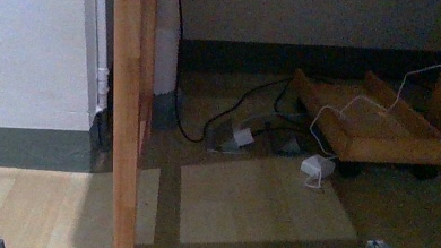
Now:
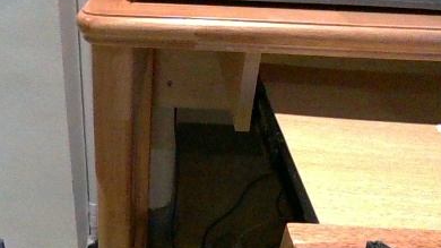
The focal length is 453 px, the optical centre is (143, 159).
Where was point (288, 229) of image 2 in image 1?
moved
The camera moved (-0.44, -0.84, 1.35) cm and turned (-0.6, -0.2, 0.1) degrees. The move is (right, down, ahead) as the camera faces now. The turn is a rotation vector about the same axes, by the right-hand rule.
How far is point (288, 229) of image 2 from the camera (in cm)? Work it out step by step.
Same point in image 1: it moved, so can't triangulate
Estimated depth: about 23.6 cm
